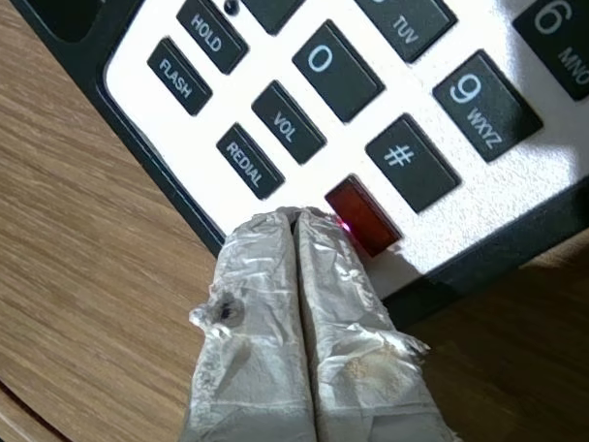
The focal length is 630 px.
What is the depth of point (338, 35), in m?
0.098
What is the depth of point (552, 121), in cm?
8.9
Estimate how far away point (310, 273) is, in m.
0.106
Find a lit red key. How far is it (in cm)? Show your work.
Location: (361, 216)
Edges: (338, 185), (385, 249)
Size in the image = √((385 - 338)² + (249 - 185)²) = 79 px
Real size ≈ 1.4 cm
Depth = focal length × real size / size in the image = 630 × 1.4 / 79 = 11.2 cm
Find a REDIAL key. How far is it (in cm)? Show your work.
Location: (251, 161)
Edges: (226, 133), (273, 191)
Size in the image = √((273 - 226)² + (191 - 133)²) = 75 px
Real size ≈ 1.4 cm
Depth = focal length × real size / size in the image = 630 × 1.4 / 75 = 11.8 cm
